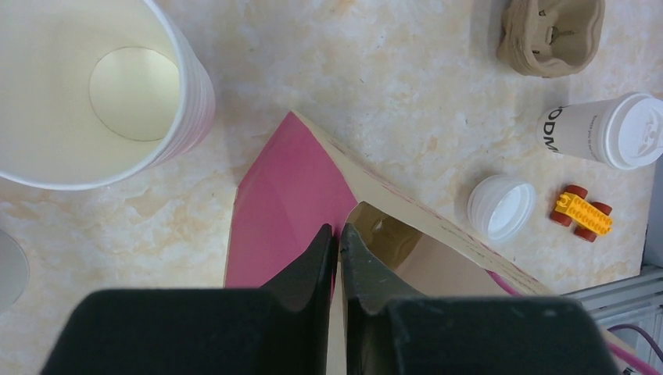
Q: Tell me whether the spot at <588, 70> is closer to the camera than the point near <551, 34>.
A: no
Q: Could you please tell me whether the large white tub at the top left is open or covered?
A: The large white tub is open.
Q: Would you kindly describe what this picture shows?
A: A black gripper is over a pale mottled surface holding a pink and cream container, a large white tub, a brown moulded holder, some smaller white containers and a yellow toy car with reddish wheels.
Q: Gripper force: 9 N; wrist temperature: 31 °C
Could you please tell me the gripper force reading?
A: 9 N
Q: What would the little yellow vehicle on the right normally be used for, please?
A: Playing with, as a toy
